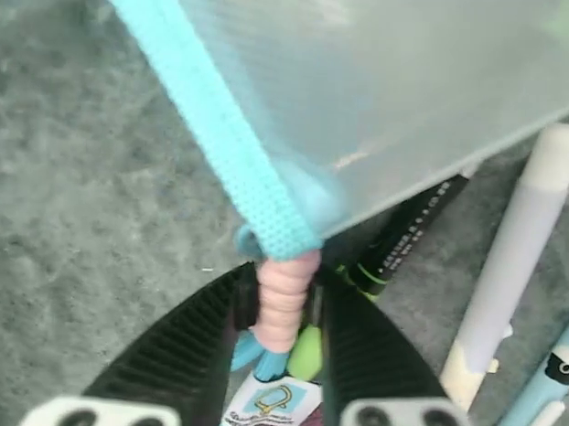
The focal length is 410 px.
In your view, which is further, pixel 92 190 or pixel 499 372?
pixel 499 372

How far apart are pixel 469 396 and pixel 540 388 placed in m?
0.024

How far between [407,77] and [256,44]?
3.8cm

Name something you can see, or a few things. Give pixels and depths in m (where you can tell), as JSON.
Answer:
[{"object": "teal zipper band", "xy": [220, 140]}, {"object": "black pen", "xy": [412, 232], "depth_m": 0.119}, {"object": "light blue pen", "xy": [540, 399], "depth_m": 0.140}, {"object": "white pen", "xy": [514, 268], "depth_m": 0.117}]

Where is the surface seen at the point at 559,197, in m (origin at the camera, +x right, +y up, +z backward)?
(0.073, 0.004, -0.108)

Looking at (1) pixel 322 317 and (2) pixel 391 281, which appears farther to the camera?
(2) pixel 391 281

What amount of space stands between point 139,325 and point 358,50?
0.366 ft

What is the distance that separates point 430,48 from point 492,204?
48mm

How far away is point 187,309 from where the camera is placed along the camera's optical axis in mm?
107

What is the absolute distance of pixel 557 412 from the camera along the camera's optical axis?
0.463 ft

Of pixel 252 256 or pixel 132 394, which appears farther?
pixel 252 256

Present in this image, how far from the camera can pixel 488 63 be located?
10.1 centimetres

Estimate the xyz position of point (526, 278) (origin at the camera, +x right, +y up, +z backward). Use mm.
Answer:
(70, -19, -119)

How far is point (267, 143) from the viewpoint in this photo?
11.1cm

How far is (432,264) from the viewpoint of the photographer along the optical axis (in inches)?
5.04

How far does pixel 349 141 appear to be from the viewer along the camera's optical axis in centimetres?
11.1

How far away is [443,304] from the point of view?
135mm

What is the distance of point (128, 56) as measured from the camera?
0.103m
